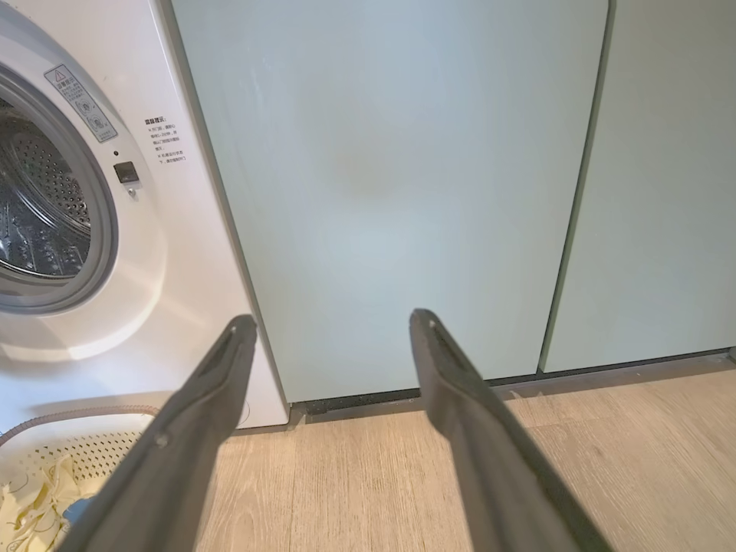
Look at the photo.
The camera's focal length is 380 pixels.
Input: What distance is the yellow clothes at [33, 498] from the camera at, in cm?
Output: 47.9 cm
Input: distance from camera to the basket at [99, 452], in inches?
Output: 21.9 in
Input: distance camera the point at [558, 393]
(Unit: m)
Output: 0.702 m
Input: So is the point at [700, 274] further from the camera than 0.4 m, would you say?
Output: yes
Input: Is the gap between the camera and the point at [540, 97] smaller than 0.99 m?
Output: yes
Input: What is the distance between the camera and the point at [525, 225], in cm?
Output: 48.6 cm
